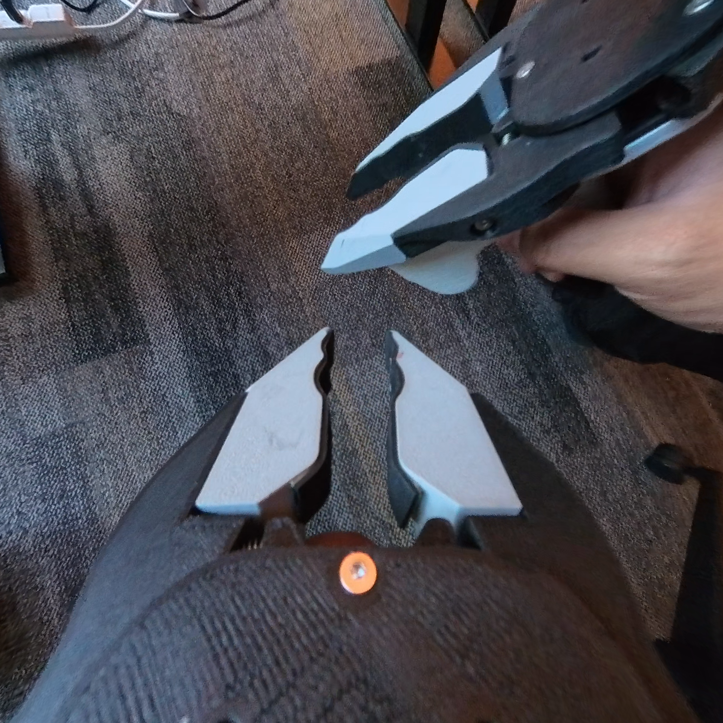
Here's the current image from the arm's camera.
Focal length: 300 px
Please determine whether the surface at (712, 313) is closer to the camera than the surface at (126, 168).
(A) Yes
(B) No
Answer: (A)
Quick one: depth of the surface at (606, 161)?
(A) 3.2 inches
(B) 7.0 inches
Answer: (A)
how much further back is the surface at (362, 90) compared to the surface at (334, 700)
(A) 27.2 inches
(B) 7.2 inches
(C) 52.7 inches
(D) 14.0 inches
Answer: (A)
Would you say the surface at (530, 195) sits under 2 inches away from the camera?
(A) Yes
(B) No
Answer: (B)
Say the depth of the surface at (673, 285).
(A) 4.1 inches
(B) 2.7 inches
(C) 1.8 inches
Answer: (A)
